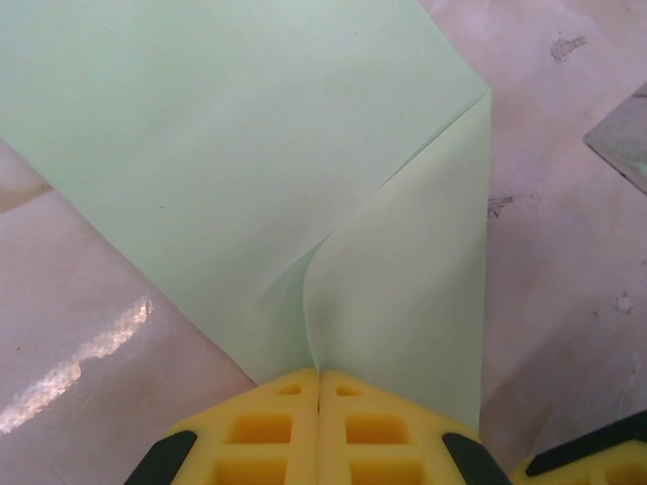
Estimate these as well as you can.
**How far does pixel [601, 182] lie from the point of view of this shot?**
approx. 11.8 centimetres

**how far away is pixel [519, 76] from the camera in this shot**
approx. 11.1 centimetres

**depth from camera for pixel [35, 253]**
approx. 8.0 centimetres

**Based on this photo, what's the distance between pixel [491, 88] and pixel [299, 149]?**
approx. 5.8 centimetres

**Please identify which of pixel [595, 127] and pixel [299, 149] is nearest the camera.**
pixel [299, 149]

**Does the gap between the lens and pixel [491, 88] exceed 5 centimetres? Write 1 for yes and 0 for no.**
1

